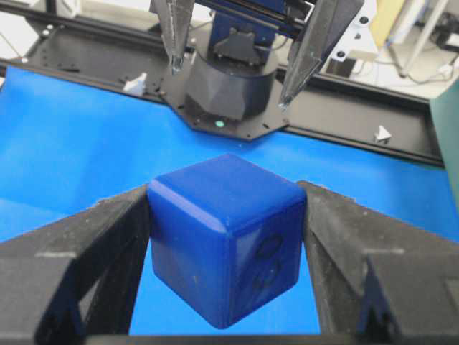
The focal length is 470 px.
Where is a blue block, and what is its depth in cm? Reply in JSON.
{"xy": [228, 217], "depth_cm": 11.8}
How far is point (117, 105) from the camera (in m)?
0.670
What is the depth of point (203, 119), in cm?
66.9
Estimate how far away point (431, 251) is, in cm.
9.0
